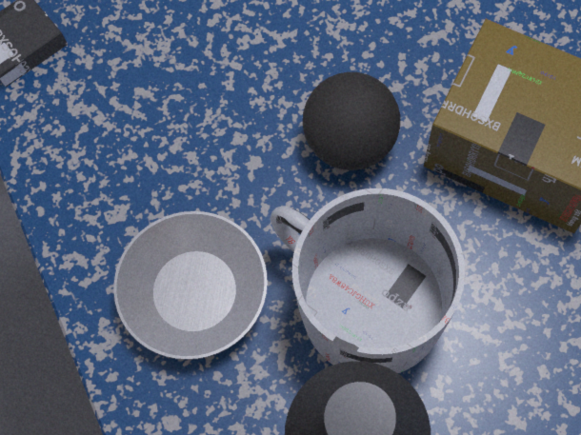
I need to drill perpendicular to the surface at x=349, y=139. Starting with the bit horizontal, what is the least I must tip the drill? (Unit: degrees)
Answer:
43 degrees.
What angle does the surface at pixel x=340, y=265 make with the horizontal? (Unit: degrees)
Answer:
0 degrees.
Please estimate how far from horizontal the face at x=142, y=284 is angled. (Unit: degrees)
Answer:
40 degrees.
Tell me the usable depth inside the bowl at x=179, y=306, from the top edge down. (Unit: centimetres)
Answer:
1.7 centimetres.
